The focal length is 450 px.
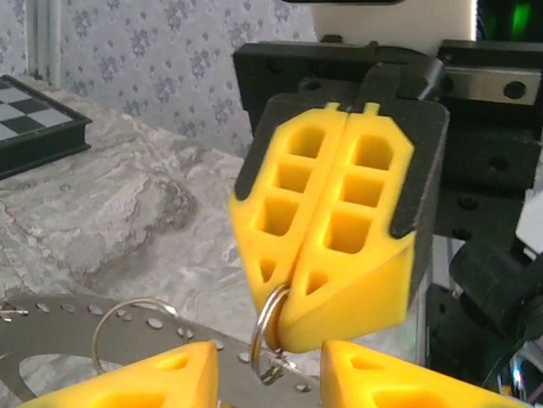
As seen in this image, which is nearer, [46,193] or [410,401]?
[410,401]

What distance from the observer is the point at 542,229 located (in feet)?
1.220

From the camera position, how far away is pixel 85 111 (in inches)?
27.92

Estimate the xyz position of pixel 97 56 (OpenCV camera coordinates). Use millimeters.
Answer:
(-317, -268, 799)

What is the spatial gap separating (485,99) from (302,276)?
0.083m

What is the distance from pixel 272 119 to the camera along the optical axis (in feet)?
0.434

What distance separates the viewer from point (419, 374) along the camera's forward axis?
0.075m

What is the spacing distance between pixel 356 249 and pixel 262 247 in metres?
0.024

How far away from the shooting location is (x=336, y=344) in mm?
86

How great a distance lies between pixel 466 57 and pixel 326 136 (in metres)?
0.052

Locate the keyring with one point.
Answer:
(121, 328)

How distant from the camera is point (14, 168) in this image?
524mm

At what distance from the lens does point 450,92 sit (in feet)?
0.462

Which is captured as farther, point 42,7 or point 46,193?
point 42,7

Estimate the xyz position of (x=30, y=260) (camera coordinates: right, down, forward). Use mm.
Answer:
(-232, 54, 423)

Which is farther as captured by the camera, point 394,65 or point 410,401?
point 394,65

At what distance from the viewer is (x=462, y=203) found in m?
0.157

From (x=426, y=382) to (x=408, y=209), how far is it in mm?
46
